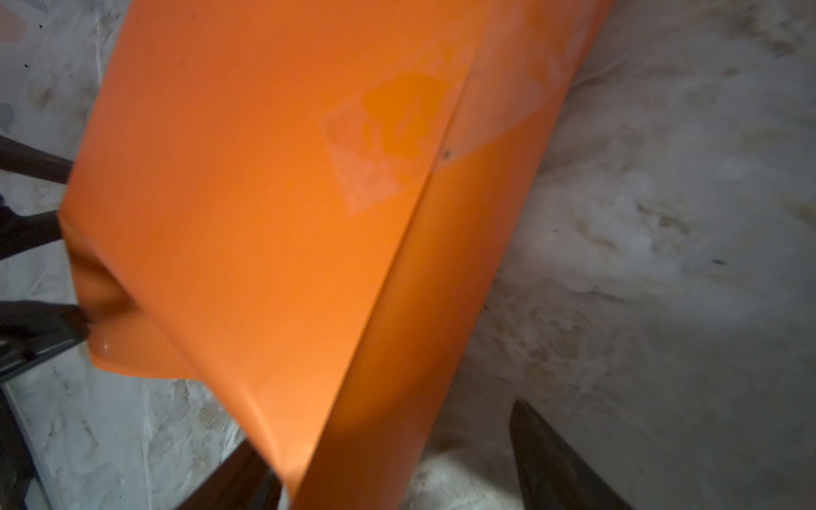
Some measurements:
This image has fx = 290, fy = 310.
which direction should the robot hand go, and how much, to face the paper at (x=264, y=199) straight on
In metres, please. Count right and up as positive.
-0.035, 0.067
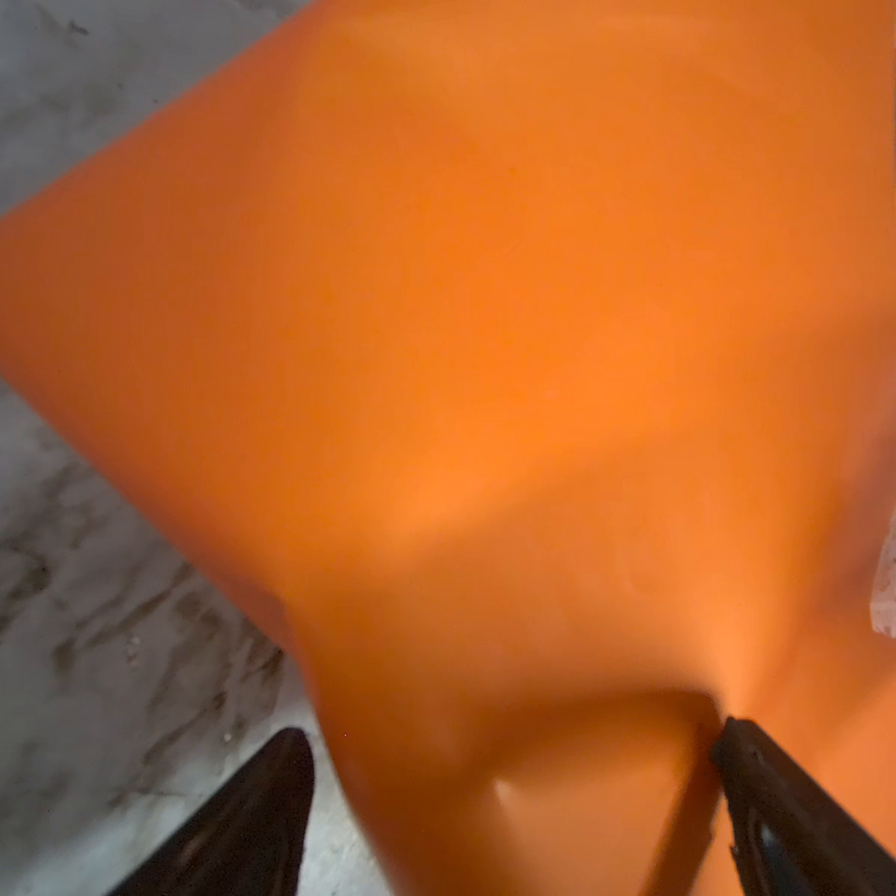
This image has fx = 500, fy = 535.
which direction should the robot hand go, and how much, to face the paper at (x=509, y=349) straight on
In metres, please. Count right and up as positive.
-0.001, 0.068
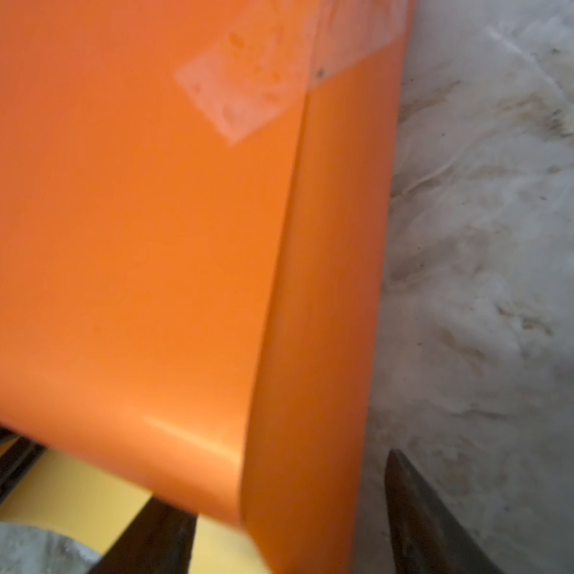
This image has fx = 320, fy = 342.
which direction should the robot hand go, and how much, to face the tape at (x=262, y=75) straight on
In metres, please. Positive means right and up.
-0.006, 0.093
